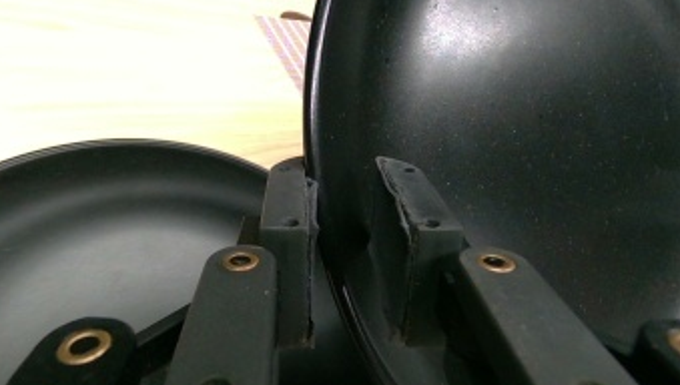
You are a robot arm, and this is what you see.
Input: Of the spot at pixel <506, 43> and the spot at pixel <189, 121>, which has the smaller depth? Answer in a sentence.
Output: The spot at pixel <506, 43> and the spot at pixel <189, 121> differ in depth, and the closer of them is the spot at pixel <506, 43>.
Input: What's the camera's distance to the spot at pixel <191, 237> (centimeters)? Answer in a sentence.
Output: The distance between the camera and the spot at pixel <191, 237> comes out to 20.5 centimeters.
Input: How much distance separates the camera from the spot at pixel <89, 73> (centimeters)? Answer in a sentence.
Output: From the viewpoint of this photo, the spot at pixel <89, 73> is 25.5 centimeters away.
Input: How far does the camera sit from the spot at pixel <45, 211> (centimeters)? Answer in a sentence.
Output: The estimated depth of the spot at pixel <45, 211> from the camera is 17.0 centimeters.
